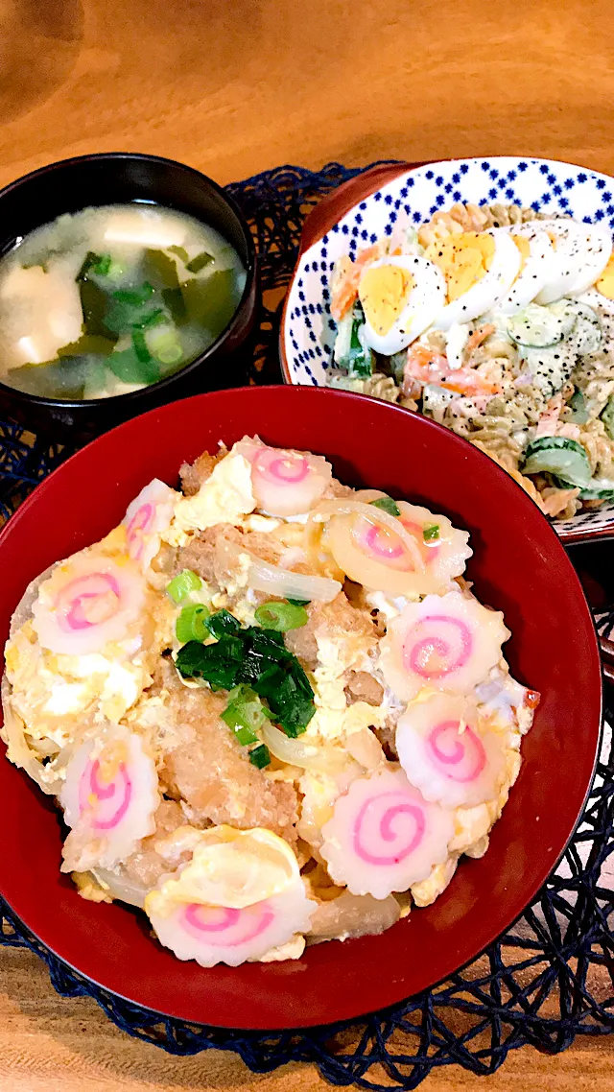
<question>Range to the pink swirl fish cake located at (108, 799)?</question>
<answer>32.4 cm</answer>
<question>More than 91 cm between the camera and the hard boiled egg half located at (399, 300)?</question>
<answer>no</answer>
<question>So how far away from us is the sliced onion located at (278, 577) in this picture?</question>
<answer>34.0 cm</answer>
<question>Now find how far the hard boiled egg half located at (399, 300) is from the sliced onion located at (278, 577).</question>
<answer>14.3 cm</answer>
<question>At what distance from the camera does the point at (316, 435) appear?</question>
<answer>37.5 cm</answer>
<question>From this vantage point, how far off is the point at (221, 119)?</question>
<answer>52.3 cm</answer>
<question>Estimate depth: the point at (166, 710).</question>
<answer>33.7 cm</answer>
